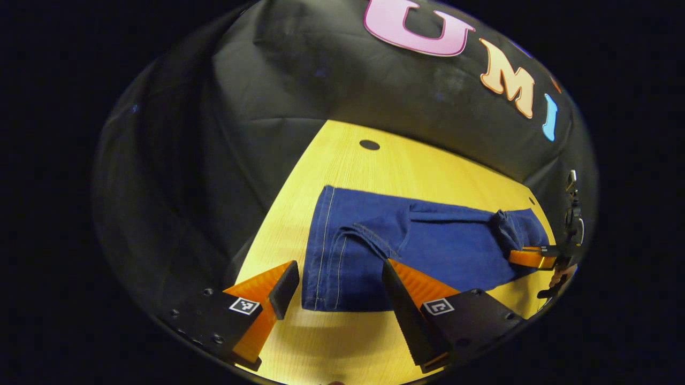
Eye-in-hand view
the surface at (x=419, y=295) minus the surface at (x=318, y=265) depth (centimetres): -7.9
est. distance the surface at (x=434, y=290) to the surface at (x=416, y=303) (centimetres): 2.1
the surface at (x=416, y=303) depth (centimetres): 7.2
